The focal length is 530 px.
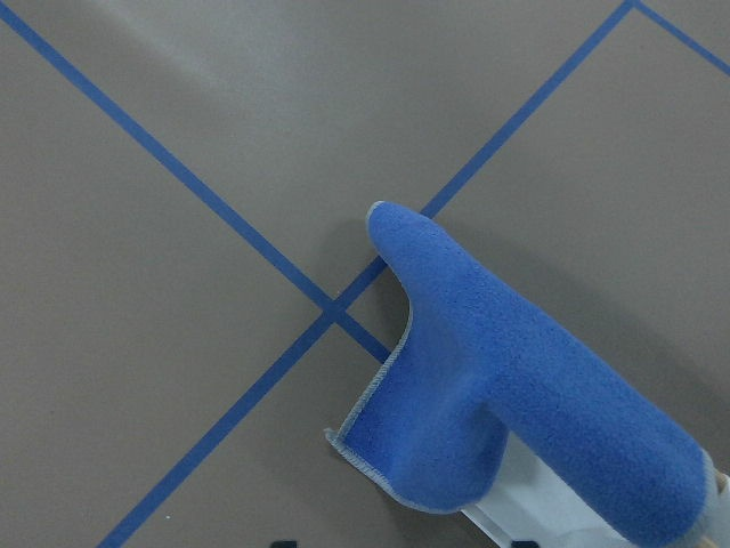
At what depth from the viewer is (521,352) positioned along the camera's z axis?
253 millimetres

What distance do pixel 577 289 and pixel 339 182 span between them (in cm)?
19.0

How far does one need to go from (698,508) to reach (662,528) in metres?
0.02

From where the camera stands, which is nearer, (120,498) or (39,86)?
(120,498)

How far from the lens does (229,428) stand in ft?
1.08

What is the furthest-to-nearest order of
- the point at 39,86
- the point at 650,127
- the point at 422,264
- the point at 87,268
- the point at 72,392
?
the point at 650,127 > the point at 39,86 > the point at 87,268 > the point at 72,392 > the point at 422,264

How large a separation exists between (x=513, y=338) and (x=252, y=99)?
0.27 meters

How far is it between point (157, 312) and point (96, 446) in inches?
3.48

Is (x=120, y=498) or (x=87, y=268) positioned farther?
(x=87, y=268)

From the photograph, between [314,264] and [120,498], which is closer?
[120,498]

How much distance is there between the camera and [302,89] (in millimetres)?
412

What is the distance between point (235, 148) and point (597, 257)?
27.9 centimetres

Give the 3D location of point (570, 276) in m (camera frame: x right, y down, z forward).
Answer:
(0.149, 0.000, 0.386)

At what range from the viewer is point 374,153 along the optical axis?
40.1cm

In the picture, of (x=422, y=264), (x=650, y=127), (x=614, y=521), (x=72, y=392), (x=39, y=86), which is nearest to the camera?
(x=614, y=521)

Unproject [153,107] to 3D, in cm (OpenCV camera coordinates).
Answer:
(-15.7, -12.5, 39.3)

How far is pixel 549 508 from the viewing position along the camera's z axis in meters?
0.33

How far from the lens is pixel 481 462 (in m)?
0.30

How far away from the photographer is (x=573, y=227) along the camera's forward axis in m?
0.40

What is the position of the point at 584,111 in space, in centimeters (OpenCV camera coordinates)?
(17.9, -13.6, 43.4)

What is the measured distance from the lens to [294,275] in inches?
14.37

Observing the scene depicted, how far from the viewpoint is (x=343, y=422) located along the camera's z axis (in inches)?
13.27

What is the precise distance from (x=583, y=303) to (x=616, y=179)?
0.11m
